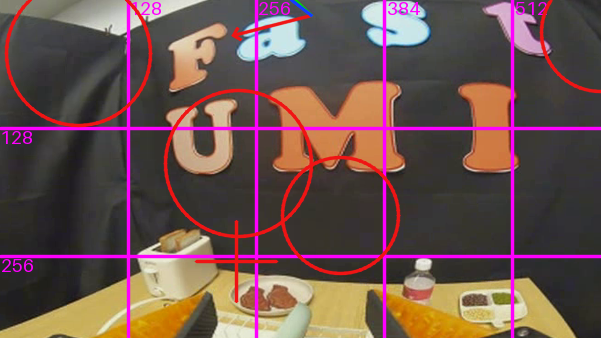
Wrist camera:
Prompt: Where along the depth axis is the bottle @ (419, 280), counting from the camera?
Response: 489 millimeters

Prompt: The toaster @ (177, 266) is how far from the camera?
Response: 616 millimeters

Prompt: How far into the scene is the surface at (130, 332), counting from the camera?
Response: 83 millimeters

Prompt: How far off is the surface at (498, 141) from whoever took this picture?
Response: 621 millimeters

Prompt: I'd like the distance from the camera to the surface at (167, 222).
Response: 971 millimeters

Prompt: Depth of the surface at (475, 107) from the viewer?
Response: 633 millimeters

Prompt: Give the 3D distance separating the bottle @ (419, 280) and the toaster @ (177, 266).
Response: 524 millimeters

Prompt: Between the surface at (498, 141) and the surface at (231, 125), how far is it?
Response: 724 millimeters

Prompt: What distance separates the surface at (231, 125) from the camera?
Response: 849 millimeters

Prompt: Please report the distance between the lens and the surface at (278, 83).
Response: 790 millimeters

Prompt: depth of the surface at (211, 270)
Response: 757 millimeters

